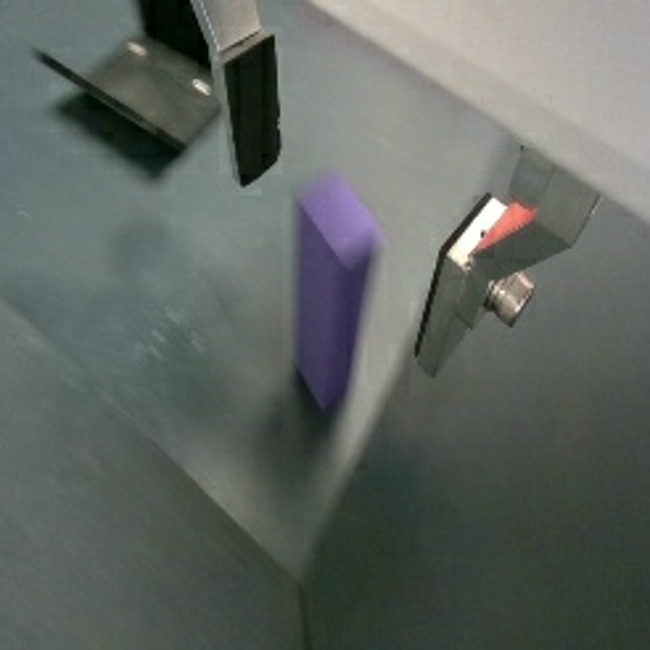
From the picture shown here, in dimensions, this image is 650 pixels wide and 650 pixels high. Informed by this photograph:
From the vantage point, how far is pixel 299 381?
0.24 meters

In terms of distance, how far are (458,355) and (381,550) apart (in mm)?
84

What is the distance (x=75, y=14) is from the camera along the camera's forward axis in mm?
400

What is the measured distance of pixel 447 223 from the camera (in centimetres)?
30.5

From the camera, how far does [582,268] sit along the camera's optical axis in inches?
7.45

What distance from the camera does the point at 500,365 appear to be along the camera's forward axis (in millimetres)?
186

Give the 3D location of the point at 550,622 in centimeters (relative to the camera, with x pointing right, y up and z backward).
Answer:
(6.2, -6.1, -11.4)

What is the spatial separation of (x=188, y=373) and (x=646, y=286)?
0.726 ft

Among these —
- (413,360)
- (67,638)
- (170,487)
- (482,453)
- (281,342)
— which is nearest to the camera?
(67,638)

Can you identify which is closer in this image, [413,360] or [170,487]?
[170,487]

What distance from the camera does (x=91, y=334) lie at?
24.7 centimetres

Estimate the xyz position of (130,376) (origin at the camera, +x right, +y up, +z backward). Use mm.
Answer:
(-113, -22, -237)

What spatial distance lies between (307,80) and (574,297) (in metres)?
0.28

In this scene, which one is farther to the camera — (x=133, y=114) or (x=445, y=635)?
(x=133, y=114)

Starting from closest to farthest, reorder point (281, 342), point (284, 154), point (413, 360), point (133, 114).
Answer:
point (413, 360)
point (281, 342)
point (133, 114)
point (284, 154)

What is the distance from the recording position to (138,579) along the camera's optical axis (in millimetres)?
151

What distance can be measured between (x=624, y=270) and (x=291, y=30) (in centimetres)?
35.1

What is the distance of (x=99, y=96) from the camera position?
292 mm

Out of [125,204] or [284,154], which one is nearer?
[125,204]

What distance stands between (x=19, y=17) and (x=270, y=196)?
31.2 cm

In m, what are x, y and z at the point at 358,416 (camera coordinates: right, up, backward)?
(0.019, -0.039, -0.236)

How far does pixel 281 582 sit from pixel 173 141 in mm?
246

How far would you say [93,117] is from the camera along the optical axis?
0.33m
